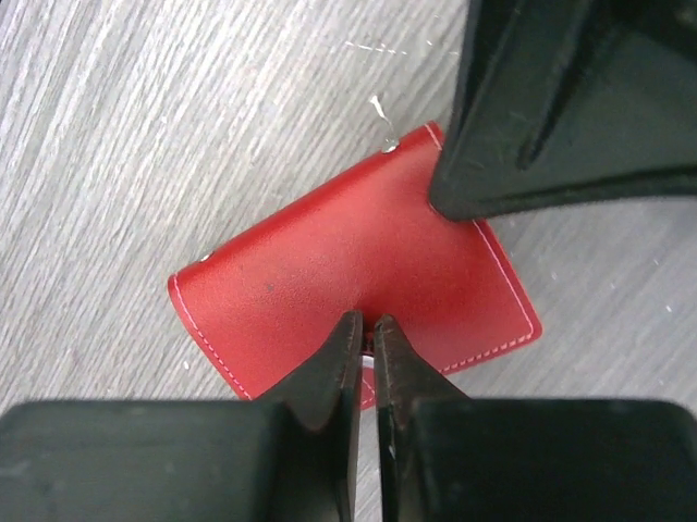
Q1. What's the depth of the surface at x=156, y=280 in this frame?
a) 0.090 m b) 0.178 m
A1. b

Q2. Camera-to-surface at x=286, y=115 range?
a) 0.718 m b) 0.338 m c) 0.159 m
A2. c

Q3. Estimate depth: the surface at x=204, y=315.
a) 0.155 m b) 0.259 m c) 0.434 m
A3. a

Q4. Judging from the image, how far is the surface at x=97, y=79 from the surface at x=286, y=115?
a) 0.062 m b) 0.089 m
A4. a

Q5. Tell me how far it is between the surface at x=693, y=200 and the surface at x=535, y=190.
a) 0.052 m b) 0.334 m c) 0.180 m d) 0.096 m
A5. d

